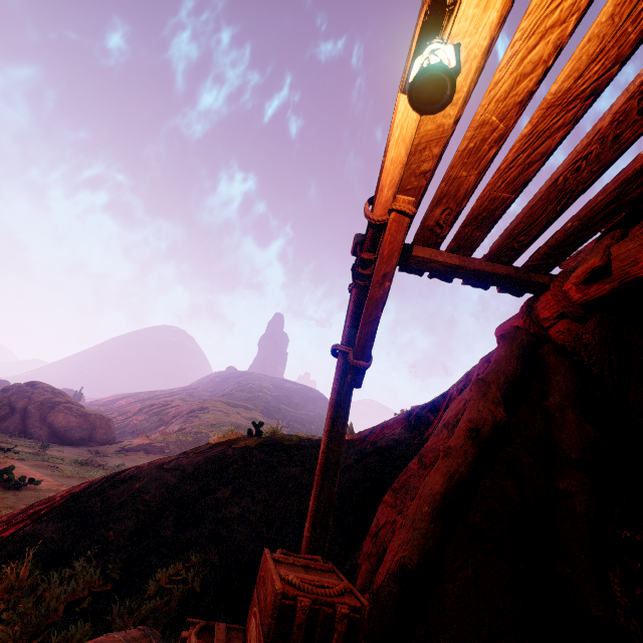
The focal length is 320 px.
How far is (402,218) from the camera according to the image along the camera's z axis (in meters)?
3.04

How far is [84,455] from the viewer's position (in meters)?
24.4

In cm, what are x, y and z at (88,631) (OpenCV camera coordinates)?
(-238, 318, 329)

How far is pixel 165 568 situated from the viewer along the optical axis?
4.12 metres

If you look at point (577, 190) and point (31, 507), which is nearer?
point (577, 190)

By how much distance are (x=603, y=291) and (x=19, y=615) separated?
6.89 metres

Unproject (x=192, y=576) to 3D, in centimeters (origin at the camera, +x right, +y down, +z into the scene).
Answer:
(-160, 315, 397)

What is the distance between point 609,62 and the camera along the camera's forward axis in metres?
2.04

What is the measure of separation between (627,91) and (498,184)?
93 cm

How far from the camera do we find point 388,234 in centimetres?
311

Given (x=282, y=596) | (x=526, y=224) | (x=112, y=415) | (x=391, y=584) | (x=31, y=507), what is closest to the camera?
(x=282, y=596)

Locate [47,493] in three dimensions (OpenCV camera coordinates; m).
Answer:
(-8.76, 5.51, 10.29)

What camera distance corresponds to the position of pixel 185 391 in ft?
249

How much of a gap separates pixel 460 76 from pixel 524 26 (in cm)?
41

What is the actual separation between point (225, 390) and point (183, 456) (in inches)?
2870

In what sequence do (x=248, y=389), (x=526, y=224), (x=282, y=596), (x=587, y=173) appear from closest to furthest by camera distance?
(x=282, y=596)
(x=587, y=173)
(x=526, y=224)
(x=248, y=389)

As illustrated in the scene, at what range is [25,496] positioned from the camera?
934cm

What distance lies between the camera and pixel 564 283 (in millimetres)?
3490

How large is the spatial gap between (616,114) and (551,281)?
1911mm

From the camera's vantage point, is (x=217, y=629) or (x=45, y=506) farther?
(x=45, y=506)

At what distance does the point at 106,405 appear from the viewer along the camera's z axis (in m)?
68.2

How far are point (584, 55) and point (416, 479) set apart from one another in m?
4.00

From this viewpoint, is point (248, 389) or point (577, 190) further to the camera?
point (248, 389)
